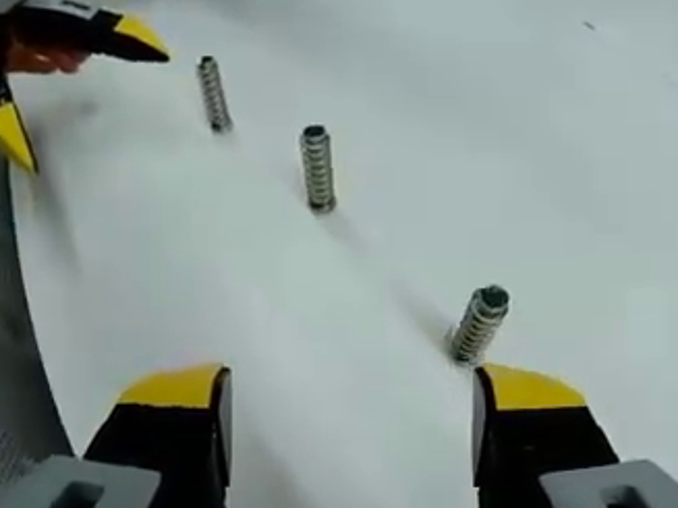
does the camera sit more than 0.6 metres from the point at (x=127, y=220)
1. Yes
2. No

2.

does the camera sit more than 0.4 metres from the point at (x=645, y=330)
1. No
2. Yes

1.

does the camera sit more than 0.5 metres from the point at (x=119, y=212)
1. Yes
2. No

2.

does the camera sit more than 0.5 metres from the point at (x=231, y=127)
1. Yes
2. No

2.

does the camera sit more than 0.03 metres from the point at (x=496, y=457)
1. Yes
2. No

1.

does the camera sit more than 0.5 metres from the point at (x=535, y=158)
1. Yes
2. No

2.

